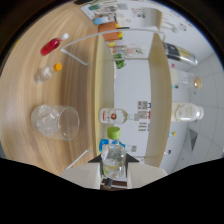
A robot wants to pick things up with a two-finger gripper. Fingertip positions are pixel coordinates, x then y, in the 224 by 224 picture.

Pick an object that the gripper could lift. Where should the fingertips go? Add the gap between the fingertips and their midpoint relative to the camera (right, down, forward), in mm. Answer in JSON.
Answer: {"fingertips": [[49, 62], [53, 77]], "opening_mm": 41, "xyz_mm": [-141, -98, 145]}

